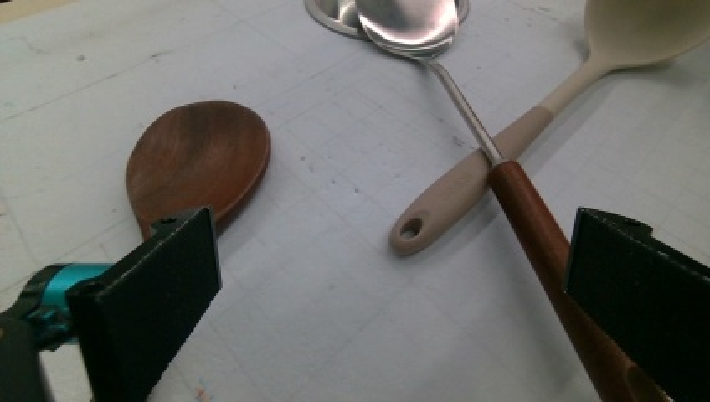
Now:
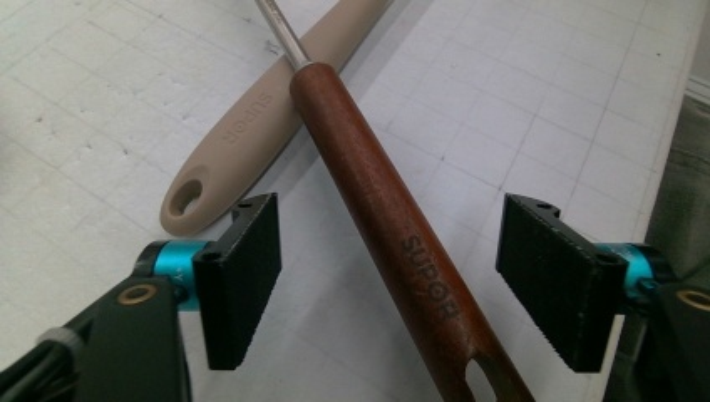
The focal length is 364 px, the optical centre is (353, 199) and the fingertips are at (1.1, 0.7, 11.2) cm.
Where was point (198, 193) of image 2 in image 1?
[417, 227]
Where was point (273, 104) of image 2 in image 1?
[473, 181]
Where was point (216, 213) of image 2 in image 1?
[424, 244]
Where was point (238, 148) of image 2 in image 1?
[448, 204]
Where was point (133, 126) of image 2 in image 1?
[362, 175]
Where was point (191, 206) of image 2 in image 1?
[410, 235]
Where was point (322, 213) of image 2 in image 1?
[493, 260]
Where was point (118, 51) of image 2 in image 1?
[353, 124]
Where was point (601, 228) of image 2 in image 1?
out of view
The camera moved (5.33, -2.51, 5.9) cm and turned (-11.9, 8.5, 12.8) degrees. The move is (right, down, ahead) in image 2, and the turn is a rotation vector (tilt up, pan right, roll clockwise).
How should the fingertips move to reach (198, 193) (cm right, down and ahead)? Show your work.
Match in image 1: (417, 227)
Lens distortion: small
Corrected for the turn = (417, 227) rotated by (11.9, -8.5, -12.8) degrees = (359, 143)
Parallax in x = 359 - 198 = 161 px
Pixels from centre = 359 - 353 = 6 px
Depth = (focal length · move right - pixels from centre · move ahead) / parallax = (364 · 5.33 - 6 · 5.9) / 161 = (1940.12 - 35.4) / 161 = 1904.72 / 161 = 11.8 cm
Right of the camera = (x - centre x) · depth / focal length = (198 - 353) · 11.8 / 364 = -5.0 cm
Down from the camera = (y - centre y) · depth / focal length = (193 - 199) · 11.8 / 364 = -0.2 cm
From the fingertips = (right, down, depth) - fingertips = (-5.0, -0.2, 11.8) - (1.1, 0.7, 11.2) = (-6.1, -0.9, 0.6) cm
If I closed now, would that point be between the fingertips? no
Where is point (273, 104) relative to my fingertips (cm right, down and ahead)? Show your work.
Match in image 1: (473, 181)
Lens distortion: small
Corrected for the turn = (473, 181) rotated by (11.9, -8.5, -12.8) degrees = (404, 85)
Parallax in x = 404 - 273 = 131 px
Pixels from centre = 404 - 353 = 51 px
Depth = (focal length · move right - pixels from centre · move ahead) / parallax = (364 · 5.33 - 51 · 5.9) / 131 = (1940.12 - 300.9) / 131 = 1639.22 / 131 = 12.5 cm
Right of the camera = (x - centre x) · depth / focal length = (273 - 353) · 12.5 / 364 = -2.7 cm
Down from the camera = (y - centre y) · depth / focal length = (104 - 199) · 12.5 / 364 = -3.3 cm
From the fingertips = (right, down, depth) - fingertips = (-2.7, -3.3, 12.5) - (1.1, 0.7, 11.2) = (-3.8, -4.0, 1.3) cm
If I closed now, would that point be between the fingertips? no
